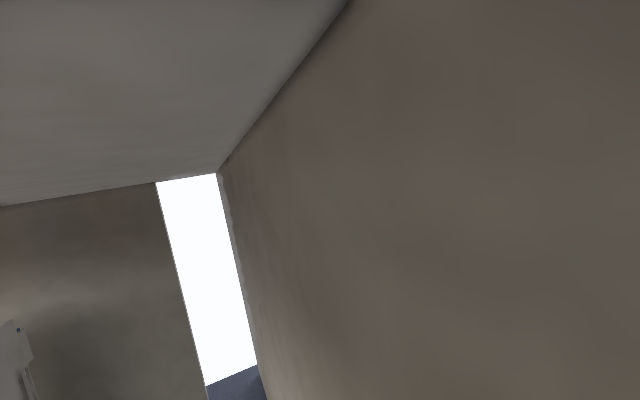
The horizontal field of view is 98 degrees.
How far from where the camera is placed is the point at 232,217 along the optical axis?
117.24 inches

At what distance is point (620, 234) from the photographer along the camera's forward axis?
0.16 metres

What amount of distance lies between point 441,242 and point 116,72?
0.52 m

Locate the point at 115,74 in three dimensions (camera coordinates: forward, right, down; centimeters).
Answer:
(43.7, -32.1, -19.7)

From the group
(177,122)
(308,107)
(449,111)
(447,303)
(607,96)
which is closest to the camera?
(607,96)

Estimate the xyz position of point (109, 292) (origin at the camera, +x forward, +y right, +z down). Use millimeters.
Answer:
(3599, -2720, 1195)

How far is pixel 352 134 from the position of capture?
0.41 m

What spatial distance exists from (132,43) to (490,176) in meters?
0.44

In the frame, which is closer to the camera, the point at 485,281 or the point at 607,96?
the point at 607,96

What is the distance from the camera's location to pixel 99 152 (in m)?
1.04

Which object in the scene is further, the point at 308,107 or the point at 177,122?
the point at 177,122

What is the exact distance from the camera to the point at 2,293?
3205mm

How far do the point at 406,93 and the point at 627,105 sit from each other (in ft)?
0.57

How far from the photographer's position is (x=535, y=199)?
200 mm

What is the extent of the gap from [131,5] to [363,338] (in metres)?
0.59

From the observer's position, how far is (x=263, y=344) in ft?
8.85

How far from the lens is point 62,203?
3381 millimetres

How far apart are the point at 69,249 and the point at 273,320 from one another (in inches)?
130.62

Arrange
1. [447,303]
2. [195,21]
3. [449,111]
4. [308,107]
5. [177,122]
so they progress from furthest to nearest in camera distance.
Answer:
1. [177,122]
2. [308,107]
3. [195,21]
4. [447,303]
5. [449,111]

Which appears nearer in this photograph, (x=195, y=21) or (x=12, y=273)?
(x=195, y=21)

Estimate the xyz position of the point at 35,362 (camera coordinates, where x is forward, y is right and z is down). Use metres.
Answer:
(3.342, -3.414, 1.950)

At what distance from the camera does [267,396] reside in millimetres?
3952

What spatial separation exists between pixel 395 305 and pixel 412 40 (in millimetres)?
332
